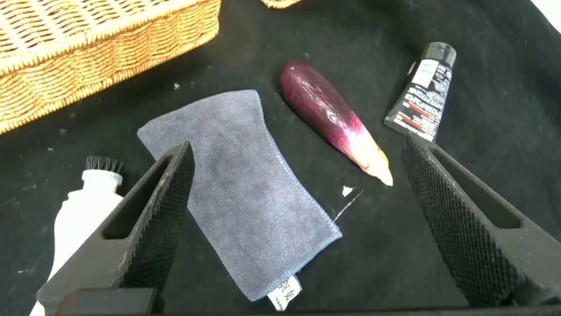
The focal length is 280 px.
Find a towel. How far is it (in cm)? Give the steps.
Location: (237, 193)
Opposite edges: (190, 103), (300, 270)
Apparent span = √((300 - 190)² + (270 - 103)²) = 200 px
Physical span ≈ 16.8 cm
Distance from the camera = focal length · physical span / apparent span = 280 · 16.8 / 200 = 23.5 cm
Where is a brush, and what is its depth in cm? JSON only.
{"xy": [74, 229], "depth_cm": 18.8}
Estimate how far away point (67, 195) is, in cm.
22.0
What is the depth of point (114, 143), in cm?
24.4
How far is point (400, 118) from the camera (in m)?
0.343
